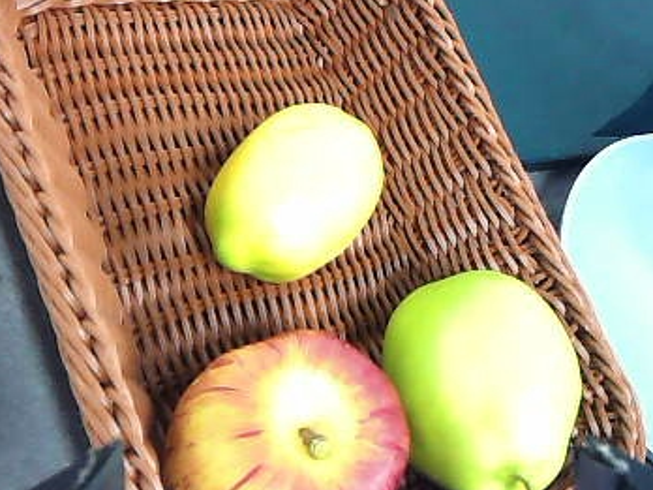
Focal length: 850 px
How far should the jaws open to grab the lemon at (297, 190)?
About 0.054 m.
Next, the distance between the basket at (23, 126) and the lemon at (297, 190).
The distance is about 0.090 m.
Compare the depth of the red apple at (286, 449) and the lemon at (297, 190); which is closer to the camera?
The red apple sits closer.
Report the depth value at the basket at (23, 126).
Close to 0.261 m.
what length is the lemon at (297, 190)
0.078 m, roughly.
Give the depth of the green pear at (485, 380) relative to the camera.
Approximately 0.280 m.
